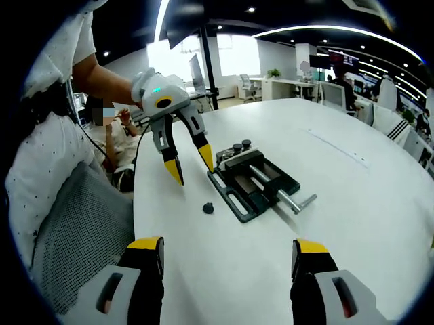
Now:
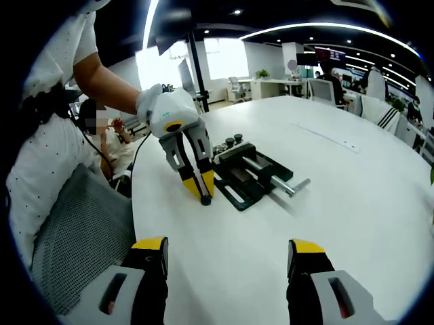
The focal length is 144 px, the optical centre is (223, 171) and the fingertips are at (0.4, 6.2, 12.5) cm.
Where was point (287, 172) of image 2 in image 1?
[295, 184]
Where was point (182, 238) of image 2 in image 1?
[182, 241]
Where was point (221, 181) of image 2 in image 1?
[225, 189]
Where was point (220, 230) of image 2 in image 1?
[221, 240]
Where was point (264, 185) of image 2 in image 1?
[270, 198]
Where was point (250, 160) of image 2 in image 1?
[257, 169]
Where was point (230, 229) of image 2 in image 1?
[231, 239]
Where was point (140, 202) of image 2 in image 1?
[141, 200]
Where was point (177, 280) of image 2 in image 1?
[175, 282]
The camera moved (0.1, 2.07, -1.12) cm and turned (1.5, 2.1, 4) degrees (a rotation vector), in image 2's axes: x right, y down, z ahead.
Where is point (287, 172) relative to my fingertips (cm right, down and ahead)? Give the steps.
Same point in image 1: (295, 184)
Lens distortion: small
Corrected for the turn = (295, 184) rotated by (-1.5, -2.1, -4) degrees = (290, 183)
Shift in y = 183 − 172 = 11 px
Pixels from centre = 183 − 171 = 12 px
Depth = (focal length × move down − pixels from centre × move ahead) ÷ shift = (144 × 2.07 − 12 × (-1.12)) ÷ 11 = (298.08 − (-13.44)) ÷ 11 = 311.52 ÷ 11 = 28.3 cm
Right of the camera ≈ 13.4 cm
Down from the camera ≈ 0.1 cm
Offset = (right, down, depth) − fingertips = (13.4, 0.1, 28.3) − (0.4, 6.2, 12.5) = (13.0, -6.1, 15.8) cm
Would the fingertips close on that exact spot? no
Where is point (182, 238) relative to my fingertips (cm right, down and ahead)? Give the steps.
Same point in image 1: (182, 241)
Lens distortion: too large to triangulate
Estimated depth ≈ 20.1 cm
Right of the camera ≈ -6.4 cm
Down from the camera ≈ 10.5 cm
Offset = (right, down, depth) − fingertips = (-6.4, 10.5, 20.1) − (0.4, 6.2, 12.5) = (-6.8, 4.3, 7.6) cm
Would the fingertips close on that exact spot? no
